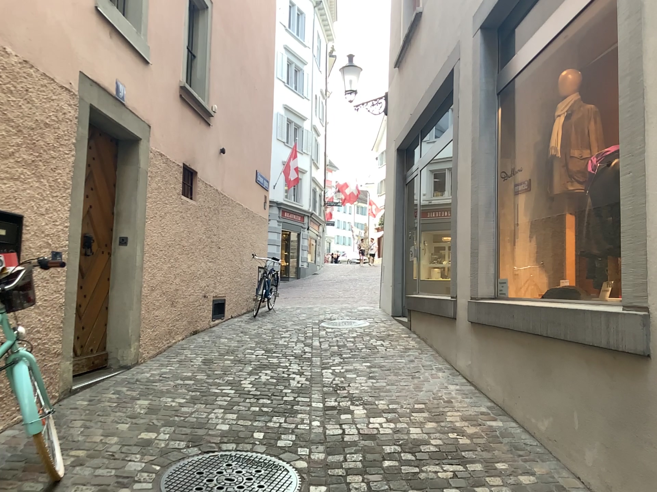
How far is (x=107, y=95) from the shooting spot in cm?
457

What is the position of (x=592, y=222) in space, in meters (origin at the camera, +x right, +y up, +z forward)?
(1.81, 0.16, 3.68)

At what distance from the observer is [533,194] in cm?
461

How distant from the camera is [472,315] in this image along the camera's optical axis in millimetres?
4504

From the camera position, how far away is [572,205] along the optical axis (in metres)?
4.08

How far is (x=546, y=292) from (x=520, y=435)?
55.1 inches

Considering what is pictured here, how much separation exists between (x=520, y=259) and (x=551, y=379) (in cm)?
163

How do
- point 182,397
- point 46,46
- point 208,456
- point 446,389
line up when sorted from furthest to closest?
1. point 446,389
2. point 182,397
3. point 46,46
4. point 208,456

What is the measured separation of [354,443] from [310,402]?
0.85m

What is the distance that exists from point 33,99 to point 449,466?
10.8 ft

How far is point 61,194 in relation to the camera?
3.77 metres

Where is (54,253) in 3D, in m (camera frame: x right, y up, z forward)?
(-1.83, -0.05, 3.72)

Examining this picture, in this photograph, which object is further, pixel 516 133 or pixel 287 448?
pixel 516 133

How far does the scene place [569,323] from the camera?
9.34 feet

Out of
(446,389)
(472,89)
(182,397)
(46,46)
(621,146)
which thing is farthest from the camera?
(472,89)

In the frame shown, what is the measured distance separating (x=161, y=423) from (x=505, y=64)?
383 centimetres

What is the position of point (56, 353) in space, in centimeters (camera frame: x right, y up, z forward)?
(-184, -74, 377)

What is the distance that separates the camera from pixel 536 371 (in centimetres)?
330

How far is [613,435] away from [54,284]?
11.4ft

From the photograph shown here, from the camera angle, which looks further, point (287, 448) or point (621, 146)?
point (287, 448)

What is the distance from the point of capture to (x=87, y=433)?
3.22 m

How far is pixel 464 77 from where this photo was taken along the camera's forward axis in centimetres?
478
